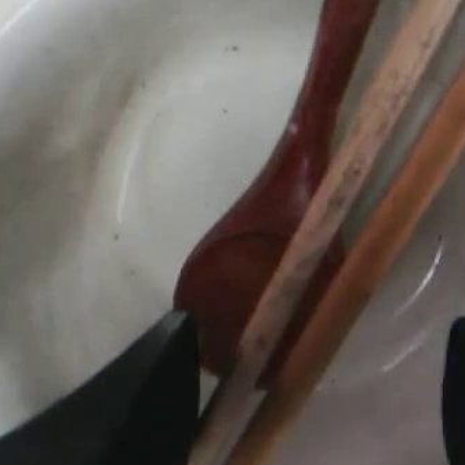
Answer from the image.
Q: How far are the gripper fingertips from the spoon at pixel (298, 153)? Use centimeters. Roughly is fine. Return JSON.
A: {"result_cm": 4}
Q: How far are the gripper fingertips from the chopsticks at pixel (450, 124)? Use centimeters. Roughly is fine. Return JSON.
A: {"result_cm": 5}
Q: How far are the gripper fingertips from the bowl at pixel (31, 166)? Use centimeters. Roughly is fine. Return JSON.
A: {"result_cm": 7}
